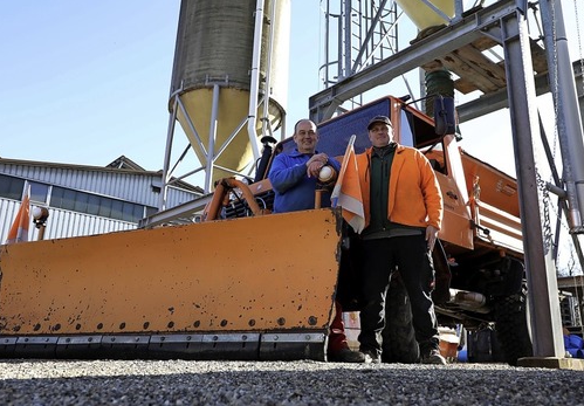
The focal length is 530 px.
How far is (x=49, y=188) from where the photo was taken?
1835 centimetres

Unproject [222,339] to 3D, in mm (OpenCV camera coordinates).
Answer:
(-447, 886, 3440)

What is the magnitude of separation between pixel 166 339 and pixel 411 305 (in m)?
1.78

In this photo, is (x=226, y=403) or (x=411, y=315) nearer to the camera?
(x=226, y=403)

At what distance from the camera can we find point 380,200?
3972 millimetres

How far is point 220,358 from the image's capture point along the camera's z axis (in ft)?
11.1

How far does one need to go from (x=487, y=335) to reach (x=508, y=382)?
8.10 metres

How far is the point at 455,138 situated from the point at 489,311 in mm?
1899

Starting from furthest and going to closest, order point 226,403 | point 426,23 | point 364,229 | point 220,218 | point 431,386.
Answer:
point 426,23 → point 220,218 → point 364,229 → point 431,386 → point 226,403

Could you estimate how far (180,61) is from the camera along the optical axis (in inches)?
469

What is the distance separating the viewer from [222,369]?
2719 mm

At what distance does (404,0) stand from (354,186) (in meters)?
5.27

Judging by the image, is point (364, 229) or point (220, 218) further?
point (220, 218)

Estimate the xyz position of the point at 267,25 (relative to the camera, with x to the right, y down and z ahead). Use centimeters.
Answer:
(-55, -398, 1186)

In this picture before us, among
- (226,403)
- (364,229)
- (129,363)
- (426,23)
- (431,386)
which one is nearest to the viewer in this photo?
(226,403)

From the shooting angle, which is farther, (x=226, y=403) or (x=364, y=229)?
(x=364, y=229)

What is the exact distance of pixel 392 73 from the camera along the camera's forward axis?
621 centimetres

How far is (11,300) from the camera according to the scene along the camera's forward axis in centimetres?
440

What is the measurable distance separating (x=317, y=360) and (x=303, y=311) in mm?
335

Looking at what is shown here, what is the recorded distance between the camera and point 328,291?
10.8 ft

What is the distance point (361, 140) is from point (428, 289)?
1.54 m

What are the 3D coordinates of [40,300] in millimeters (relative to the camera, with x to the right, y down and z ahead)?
(-2025, 782, 4281)

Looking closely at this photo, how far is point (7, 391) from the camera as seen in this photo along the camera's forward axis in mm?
1792
